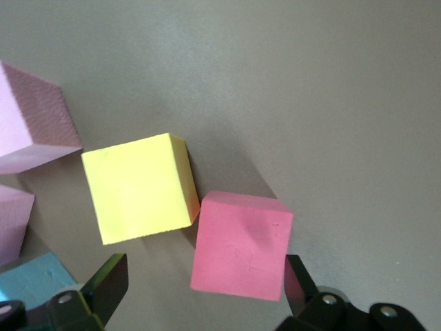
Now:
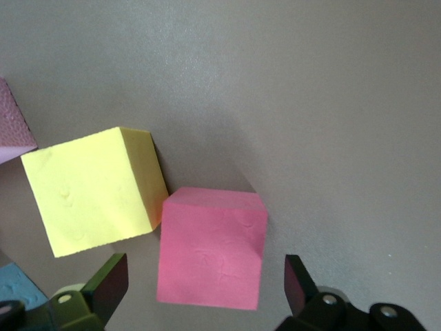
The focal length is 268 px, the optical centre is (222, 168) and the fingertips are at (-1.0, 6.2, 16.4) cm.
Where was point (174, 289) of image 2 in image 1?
[207, 279]
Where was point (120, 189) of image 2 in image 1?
[166, 187]
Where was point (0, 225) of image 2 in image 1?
[44, 217]
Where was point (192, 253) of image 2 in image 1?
[225, 246]
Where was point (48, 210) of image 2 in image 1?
[102, 202]
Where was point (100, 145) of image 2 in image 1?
[152, 148]
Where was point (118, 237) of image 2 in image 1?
[161, 229]
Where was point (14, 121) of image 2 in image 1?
[66, 124]
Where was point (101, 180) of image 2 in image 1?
[150, 178]
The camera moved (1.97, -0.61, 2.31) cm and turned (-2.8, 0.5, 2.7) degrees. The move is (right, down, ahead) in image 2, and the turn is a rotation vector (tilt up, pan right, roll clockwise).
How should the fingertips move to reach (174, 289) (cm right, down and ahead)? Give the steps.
Same point in image 1: (207, 279)
Lens distortion: small
With the camera's turn undone = (207, 279) rotated by (2.8, -0.5, -2.7) degrees = (210, 265)
Shift in x = 210 - 174 = 36 px
Pixels from centre = 210 - 222 = -12 px
Depth = (focal length × move right - pixels from centre × move ahead) / shift = (268 × 1.97 - (-12) × 2.31) / 36 = (527.96 - (-27.72)) / 36 = 555.68 / 36 = 15.4 cm
Right of the camera = (x - centre x) × depth / focal length = (174 - 222) × 15.4 / 268 = -2.8 cm
Down from the camera = (y - centre y) × depth / focal length = (289 - 168) × 15.4 / 268 = 7.0 cm
Offset = (right, down, depth) - fingertips = (-2.8, 7.0, 15.4) - (-1.0, 6.2, 16.4) = (-1.8, 0.8, -1.0) cm
Would the fingertips close on that exact spot? yes
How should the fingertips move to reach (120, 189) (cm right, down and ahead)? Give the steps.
Same point in image 1: (166, 187)
Lens distortion: small
With the camera's turn undone = (166, 187) rotated by (2.8, -0.5, -2.7) degrees = (164, 177)
Shift in x = 164 - 120 = 44 px
Pixels from centre = 164 - 222 = -58 px
Depth = (focal length × move right - pixels from centre × move ahead) / shift = (268 × 1.97 - (-58) × 2.31) / 44 = (527.96 - (-133.98)) / 44 = 661.94 / 44 = 15.0 cm
Right of the camera = (x - centre x) × depth / focal length = (120 - 222) × 15.0 / 268 = -5.7 cm
Down from the camera = (y - centre y) × depth / focal length = (189 - 168) × 15.0 / 268 = 1.2 cm
Offset = (right, down, depth) - fingertips = (-5.7, 1.2, 15.0) - (-1.0, 6.2, 16.4) = (-4.7, -5.0, -1.4) cm
Would the fingertips close on that exact spot? no
